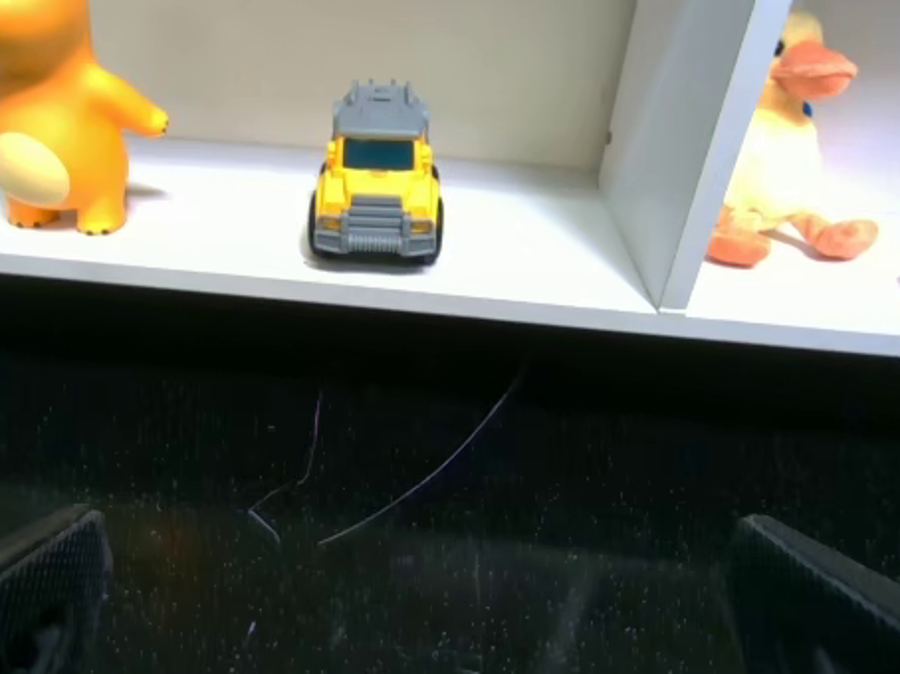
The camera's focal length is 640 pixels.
> Planning a pinch grasp: is the yellow toy truck near (375, 199) narrower than the 0.03m finger gap? Yes or no?
no
> Which is farther out, the soft plush duckling near (776, 185) or the yellow toy truck near (375, 199)? Tell me briefly.
the soft plush duckling
> Could you work out the distance between the soft plush duckling near (776, 185) and the yellow toy truck near (375, 199) (meters)? Tell me briefly.
About 0.214m, straight-line.
